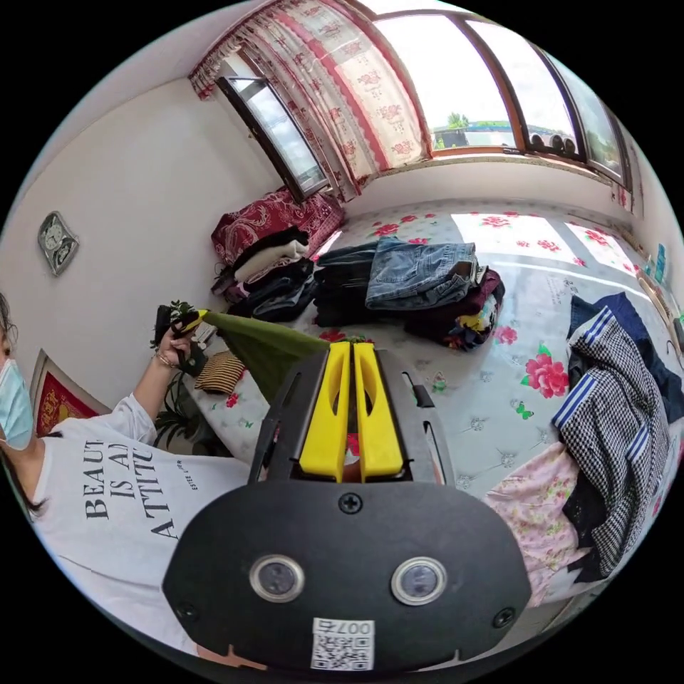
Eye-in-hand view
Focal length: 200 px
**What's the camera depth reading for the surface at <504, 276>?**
about 636 millimeters

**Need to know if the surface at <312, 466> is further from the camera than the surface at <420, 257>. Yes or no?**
no

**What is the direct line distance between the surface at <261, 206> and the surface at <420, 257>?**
about 1405 millimeters

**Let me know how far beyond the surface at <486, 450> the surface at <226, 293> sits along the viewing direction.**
about 1081 millimeters

